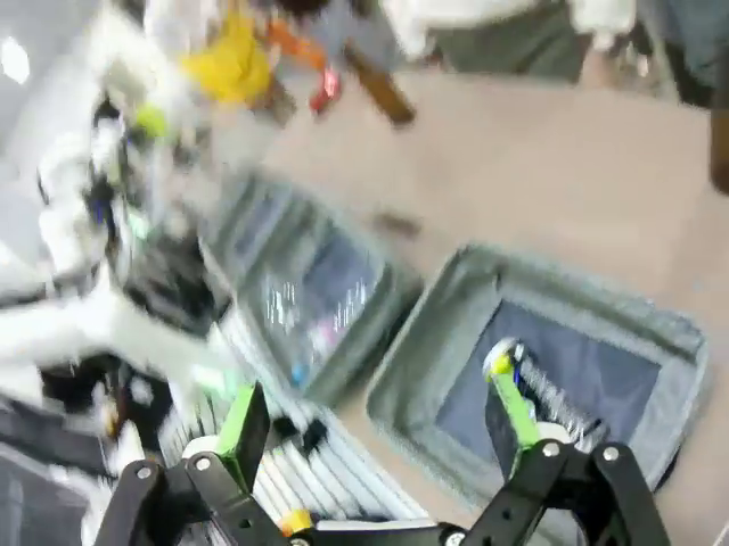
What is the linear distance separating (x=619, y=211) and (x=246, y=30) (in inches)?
92.32

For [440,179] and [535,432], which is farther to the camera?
[440,179]

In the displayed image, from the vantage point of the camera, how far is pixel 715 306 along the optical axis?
300mm

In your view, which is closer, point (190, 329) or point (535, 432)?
point (535, 432)

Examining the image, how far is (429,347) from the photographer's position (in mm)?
465

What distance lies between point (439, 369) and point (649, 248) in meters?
0.276

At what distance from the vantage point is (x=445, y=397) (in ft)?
1.480

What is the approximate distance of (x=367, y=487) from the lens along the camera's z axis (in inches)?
24.37

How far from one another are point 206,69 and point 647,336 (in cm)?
231.5

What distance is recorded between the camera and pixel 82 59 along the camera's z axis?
3552 millimetres

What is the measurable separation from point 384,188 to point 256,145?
178.1 centimetres

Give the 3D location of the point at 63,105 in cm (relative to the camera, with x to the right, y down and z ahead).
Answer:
(-347.9, -203.0, 354.9)

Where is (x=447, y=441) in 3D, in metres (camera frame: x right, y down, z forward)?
(0.090, 0.177, 0.425)

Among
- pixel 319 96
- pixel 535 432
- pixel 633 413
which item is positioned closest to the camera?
pixel 535 432

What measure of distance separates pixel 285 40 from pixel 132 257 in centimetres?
158.9

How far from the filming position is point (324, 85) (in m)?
0.961

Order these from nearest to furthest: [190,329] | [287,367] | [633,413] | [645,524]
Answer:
[645,524] < [633,413] < [287,367] < [190,329]

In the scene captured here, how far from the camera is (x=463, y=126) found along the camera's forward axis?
631 millimetres

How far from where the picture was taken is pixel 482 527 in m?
0.070

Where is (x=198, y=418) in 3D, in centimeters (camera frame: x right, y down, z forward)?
(-41.9, 34.5, 94.7)

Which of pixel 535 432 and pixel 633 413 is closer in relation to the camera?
pixel 535 432

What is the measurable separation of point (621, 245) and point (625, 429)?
0.200 m

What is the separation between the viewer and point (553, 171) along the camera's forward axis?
49.0 centimetres
